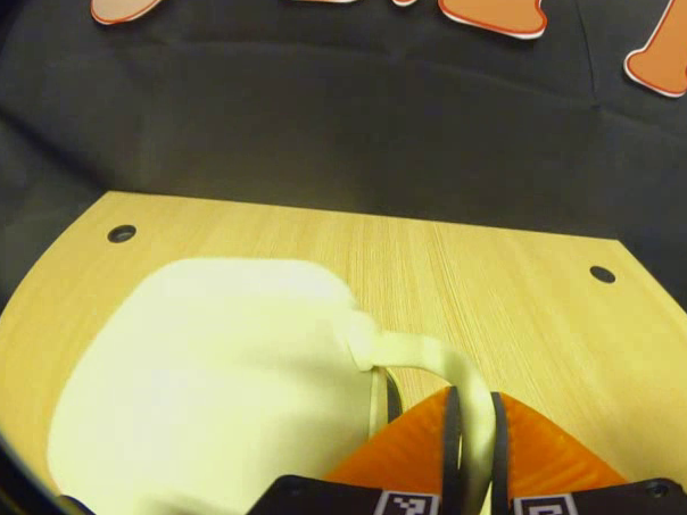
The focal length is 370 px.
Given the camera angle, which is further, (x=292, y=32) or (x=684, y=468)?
(x=292, y=32)

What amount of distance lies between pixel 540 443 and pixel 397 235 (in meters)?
0.566

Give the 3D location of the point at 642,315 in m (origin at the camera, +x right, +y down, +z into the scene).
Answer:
(0.496, 0.127, 0.460)

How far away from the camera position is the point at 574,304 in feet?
1.618

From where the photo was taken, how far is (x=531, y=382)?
1.234 feet

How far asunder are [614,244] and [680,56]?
50.7cm

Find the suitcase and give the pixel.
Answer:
(206, 391)

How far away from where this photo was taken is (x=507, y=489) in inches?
2.77

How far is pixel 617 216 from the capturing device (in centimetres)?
61.1

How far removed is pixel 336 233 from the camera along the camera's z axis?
642 millimetres

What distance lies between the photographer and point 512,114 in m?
0.492

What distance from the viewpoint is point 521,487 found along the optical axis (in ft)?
0.229

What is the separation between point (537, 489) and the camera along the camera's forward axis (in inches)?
2.63

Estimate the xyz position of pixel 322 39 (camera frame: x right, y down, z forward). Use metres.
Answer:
(-0.061, -0.347, 0.443)

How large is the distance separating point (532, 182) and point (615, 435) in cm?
50.5

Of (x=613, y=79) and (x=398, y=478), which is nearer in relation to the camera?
(x=398, y=478)

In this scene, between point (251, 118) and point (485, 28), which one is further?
point (251, 118)

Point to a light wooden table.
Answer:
(524, 302)

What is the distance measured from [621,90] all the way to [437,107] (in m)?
0.330
